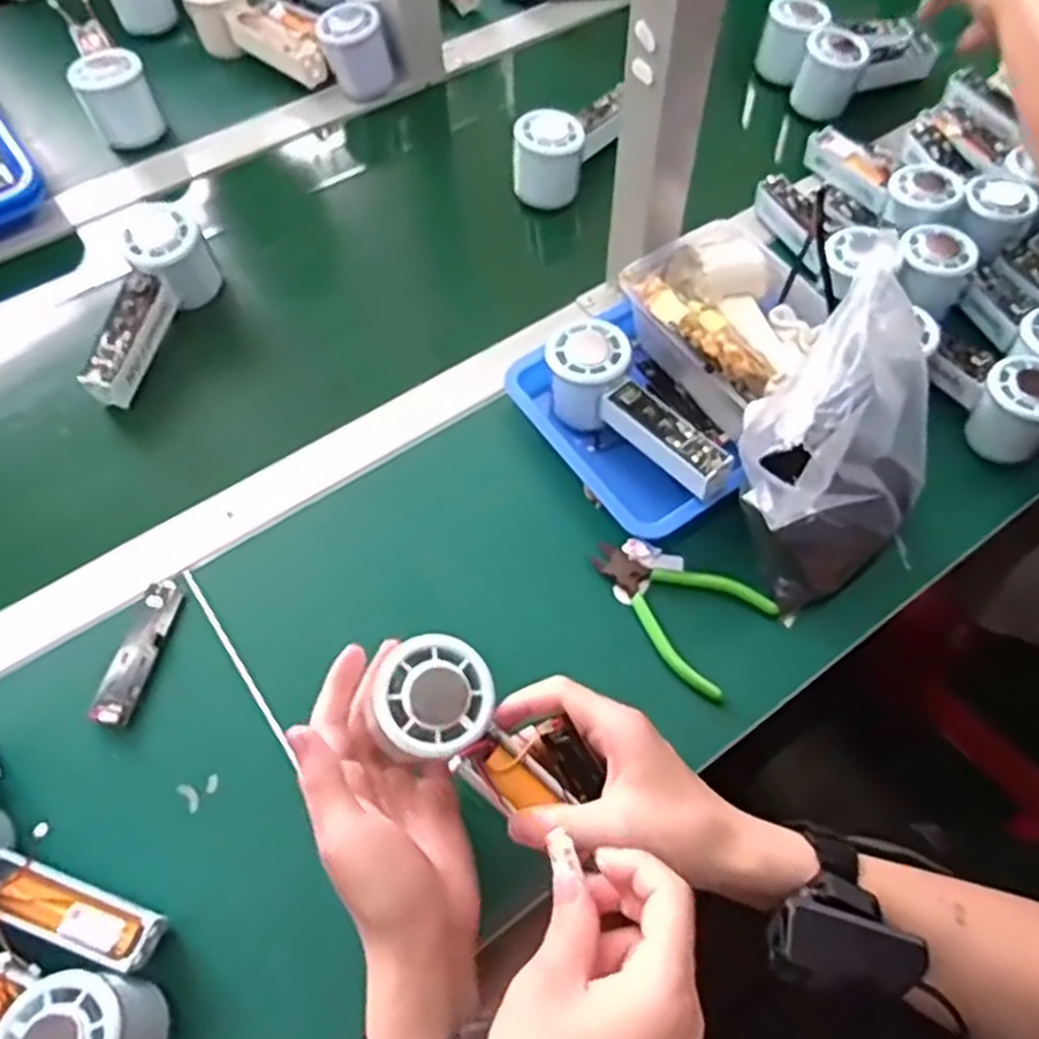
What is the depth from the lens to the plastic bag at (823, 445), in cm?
48.5
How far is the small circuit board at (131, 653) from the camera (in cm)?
49.6
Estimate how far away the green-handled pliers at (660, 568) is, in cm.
52.7
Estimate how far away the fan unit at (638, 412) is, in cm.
55.1
